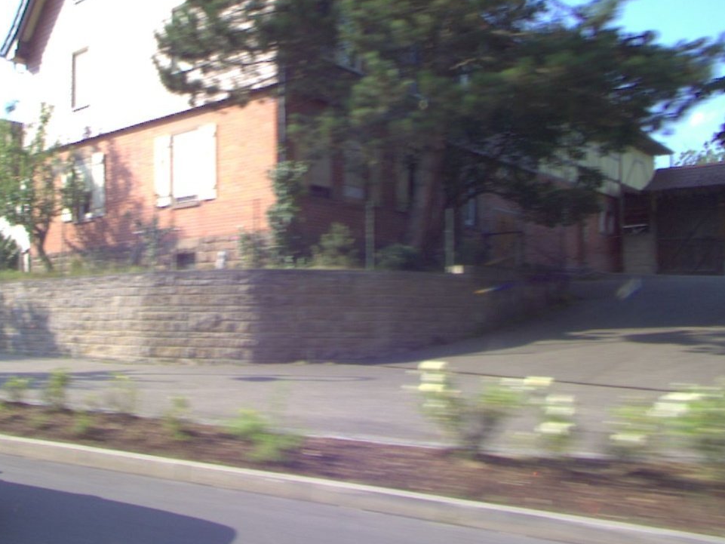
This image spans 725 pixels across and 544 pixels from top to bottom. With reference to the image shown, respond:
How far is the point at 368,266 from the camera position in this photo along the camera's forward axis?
15438 millimetres

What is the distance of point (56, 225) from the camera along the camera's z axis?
2075 cm

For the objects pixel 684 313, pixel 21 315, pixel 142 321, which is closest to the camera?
pixel 142 321

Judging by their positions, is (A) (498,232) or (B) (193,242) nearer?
(B) (193,242)

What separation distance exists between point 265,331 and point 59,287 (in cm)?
537

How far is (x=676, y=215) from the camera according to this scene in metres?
38.7

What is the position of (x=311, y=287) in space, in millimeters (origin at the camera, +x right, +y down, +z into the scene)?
(-951, 259, 13475)

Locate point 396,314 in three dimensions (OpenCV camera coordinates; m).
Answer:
(0.58, 0.75, 14.01)

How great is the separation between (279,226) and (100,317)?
160 inches

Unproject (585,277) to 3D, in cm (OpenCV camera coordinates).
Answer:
(779, 18, 2842)

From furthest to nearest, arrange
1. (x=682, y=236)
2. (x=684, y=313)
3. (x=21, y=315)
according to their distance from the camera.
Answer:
(x=682, y=236)
(x=684, y=313)
(x=21, y=315)

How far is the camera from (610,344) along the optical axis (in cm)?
1394

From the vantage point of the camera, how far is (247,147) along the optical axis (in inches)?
645

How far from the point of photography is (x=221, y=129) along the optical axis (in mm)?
16882

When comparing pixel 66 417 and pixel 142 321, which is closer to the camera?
pixel 66 417

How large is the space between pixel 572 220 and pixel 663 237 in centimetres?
2293

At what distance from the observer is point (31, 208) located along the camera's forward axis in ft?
58.8

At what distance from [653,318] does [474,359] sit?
5697mm

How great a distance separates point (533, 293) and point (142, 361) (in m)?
9.06

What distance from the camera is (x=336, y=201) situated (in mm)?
17501

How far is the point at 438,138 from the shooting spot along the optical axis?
524 inches

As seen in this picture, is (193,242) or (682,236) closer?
(193,242)

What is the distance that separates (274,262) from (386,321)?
2.99 meters
